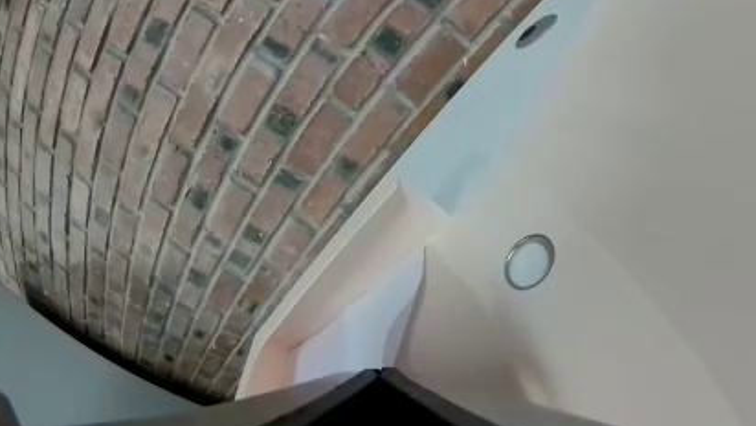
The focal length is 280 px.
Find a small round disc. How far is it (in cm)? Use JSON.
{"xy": [529, 259], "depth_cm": 12.7}
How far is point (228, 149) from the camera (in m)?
0.38
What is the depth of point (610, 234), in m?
0.10
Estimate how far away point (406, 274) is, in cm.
20.5
